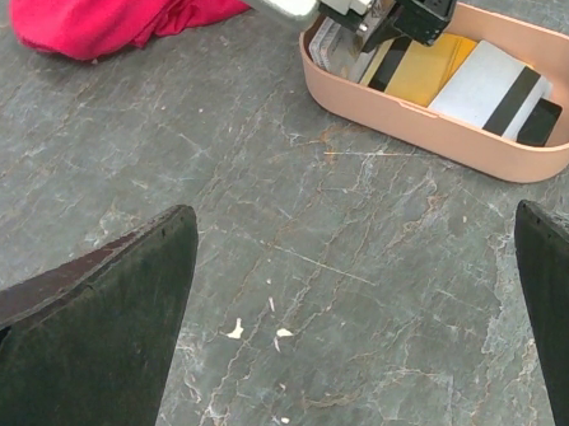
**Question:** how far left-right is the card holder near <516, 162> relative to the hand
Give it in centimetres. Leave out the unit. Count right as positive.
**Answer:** +9.2

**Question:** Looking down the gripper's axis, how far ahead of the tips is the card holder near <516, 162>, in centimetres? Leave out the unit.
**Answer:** 11.4

